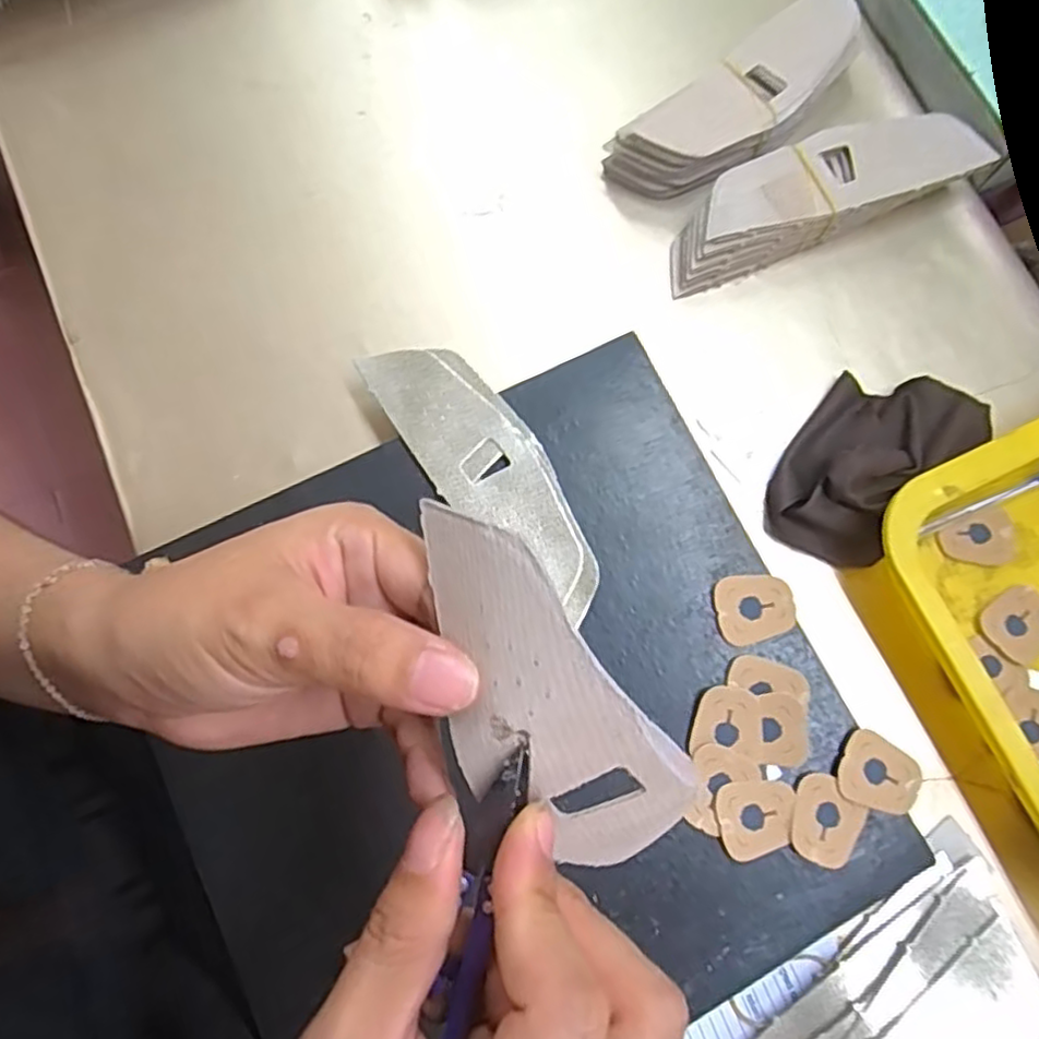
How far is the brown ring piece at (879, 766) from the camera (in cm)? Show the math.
Endpoints: (840, 758), (919, 792)
Physical size: about 4.0 cm
Size in pixels = sqrt((919 - 840)^2 + (792 - 758)^2) = 86 px
Focal length: about 720 px
Distance from the camera = focal length * physical size / size in pixels = 720 * 4.0 / 86 = 33.5 cm
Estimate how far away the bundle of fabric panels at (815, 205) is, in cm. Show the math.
Endpoints: (669, 265), (979, 135)
Physical size: about 19.3 cm
Size in pixels = sqrt((979 - 669)^2 + (265 - 135)^2) = 336 px
Distance from the camera = focal length * physical size / size in pixels = 720 * 19.3 / 336 = 41.4 cm
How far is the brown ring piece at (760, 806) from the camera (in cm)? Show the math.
Endpoints: (749, 780), (749, 862)
Physical size: about 3.8 cm
Size in pixels = 862 - 780 = 82 px
Distance from the camera = focal length * physical size / size in pixels = 720 * 3.8 / 82 = 33.4 cm
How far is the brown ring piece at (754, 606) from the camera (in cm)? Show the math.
Endpoints: (713, 609), (796, 609)
Physical size: about 4.1 cm
Size in pixels = 796 - 713 = 83 px
Distance from the camera = focal length * physical size / size in pixels = 720 * 4.1 / 83 = 35.6 cm
